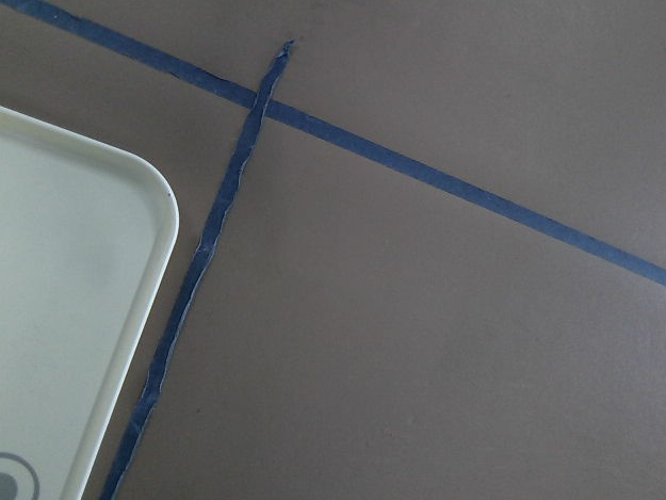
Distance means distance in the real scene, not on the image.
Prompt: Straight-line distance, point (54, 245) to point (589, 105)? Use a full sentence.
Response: The segment joining point (54, 245) and point (589, 105) has a length of 0.319 m.

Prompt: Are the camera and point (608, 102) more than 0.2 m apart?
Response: yes

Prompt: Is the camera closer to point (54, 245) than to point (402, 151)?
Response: yes

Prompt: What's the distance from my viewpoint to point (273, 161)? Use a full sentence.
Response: The range from the camera to point (273, 161) is 0.270 m.

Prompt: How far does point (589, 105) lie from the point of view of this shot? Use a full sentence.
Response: The range from the camera to point (589, 105) is 0.313 m.

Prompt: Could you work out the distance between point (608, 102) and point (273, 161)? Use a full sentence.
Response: Measured in 3D, the distance from point (608, 102) to point (273, 161) is 0.218 m.

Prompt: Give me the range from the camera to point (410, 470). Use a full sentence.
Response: The camera's distance to point (410, 470) comes out to 0.282 m.

